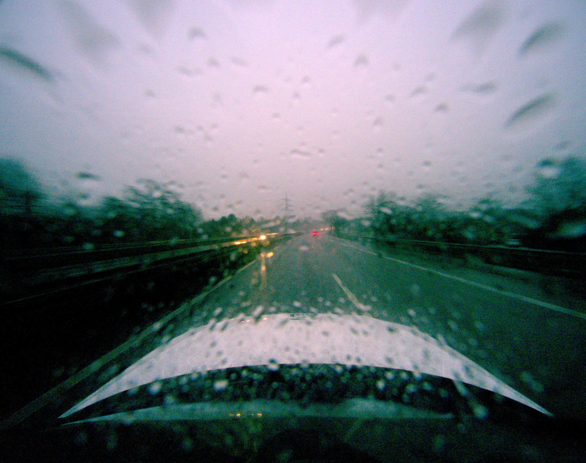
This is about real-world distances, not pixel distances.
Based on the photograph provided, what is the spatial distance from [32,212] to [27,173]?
9.89 feet

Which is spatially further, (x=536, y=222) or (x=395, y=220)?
(x=395, y=220)

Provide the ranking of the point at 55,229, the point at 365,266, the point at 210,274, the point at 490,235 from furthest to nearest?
the point at 490,235 → the point at 55,229 → the point at 365,266 → the point at 210,274

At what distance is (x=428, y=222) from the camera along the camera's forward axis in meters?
27.1

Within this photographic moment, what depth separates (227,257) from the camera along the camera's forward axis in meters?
11.7

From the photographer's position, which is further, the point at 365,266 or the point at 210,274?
the point at 365,266

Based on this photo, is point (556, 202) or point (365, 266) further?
point (556, 202)

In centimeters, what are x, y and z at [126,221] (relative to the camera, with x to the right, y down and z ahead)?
(-2084, -107, 2684)

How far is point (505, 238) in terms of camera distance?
52.7 m

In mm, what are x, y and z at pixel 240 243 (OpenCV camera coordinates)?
(-3693, 846, 14311)

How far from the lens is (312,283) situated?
259 inches

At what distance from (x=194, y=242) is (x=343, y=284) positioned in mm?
5315

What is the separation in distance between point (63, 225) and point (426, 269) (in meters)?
28.3

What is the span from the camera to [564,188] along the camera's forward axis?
1066 cm

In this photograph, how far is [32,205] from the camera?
55.4 feet

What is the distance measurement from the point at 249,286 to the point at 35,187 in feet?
76.8

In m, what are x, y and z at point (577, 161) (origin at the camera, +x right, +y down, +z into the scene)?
(13.33, -3.23, 10.43)

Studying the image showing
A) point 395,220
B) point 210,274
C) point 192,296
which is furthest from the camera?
point 395,220

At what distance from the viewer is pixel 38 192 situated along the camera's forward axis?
17.7 meters

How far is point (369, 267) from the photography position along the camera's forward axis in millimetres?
9063

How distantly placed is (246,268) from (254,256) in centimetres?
391

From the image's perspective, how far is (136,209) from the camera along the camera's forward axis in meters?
28.2

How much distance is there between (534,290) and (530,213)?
9566mm
